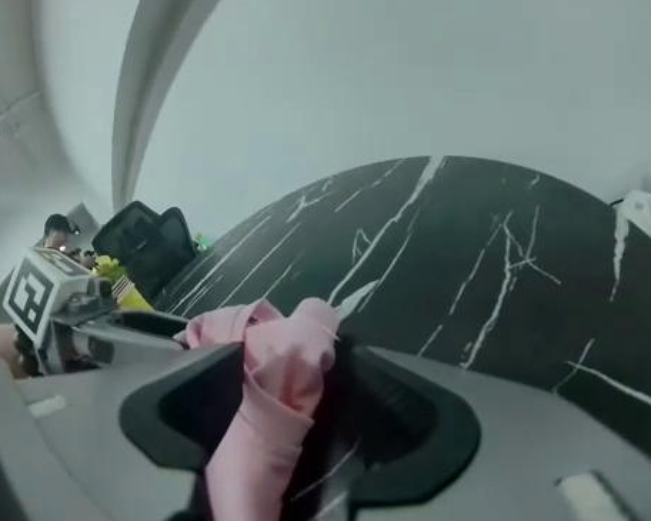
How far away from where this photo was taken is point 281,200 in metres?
0.468

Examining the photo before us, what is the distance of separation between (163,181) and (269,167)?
3.443 feet

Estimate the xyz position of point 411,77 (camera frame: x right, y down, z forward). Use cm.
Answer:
(21.9, -42.6, 39.8)

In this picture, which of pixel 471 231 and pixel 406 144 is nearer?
pixel 471 231

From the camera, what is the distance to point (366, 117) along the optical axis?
0.513 metres

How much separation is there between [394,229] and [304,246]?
0.358ft

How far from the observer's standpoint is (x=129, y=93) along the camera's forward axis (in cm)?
59.4

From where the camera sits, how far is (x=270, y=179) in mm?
817

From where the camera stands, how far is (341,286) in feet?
0.574

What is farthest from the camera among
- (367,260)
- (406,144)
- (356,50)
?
(406,144)

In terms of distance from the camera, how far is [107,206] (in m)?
2.032

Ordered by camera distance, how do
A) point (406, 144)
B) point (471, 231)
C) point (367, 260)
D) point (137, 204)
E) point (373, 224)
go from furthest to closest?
point (137, 204)
point (406, 144)
point (373, 224)
point (367, 260)
point (471, 231)

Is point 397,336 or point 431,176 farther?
point 431,176

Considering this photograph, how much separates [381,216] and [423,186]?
0.057 m

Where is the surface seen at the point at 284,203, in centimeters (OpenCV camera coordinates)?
(-8.4, -12.0, 43.4)

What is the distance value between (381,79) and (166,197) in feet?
5.508

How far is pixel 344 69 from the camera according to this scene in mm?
430

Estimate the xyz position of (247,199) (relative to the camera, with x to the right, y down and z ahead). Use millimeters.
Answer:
(-375, -297, 969)

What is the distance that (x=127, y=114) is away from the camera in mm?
731

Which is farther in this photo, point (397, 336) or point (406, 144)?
point (406, 144)

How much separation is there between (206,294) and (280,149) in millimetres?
594

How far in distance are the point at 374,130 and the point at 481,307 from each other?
1.891 feet

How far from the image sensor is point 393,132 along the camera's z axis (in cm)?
51.6
